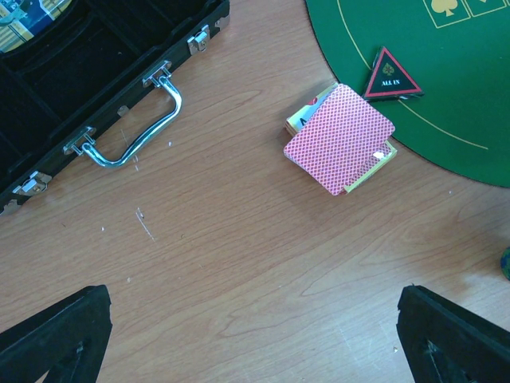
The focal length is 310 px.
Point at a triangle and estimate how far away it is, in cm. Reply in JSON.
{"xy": [390, 83], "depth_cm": 31.6}
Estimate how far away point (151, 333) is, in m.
0.284
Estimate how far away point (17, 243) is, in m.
0.291
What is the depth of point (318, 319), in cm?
29.2
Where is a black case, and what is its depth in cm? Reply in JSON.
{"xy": [66, 81], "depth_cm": 30.4}
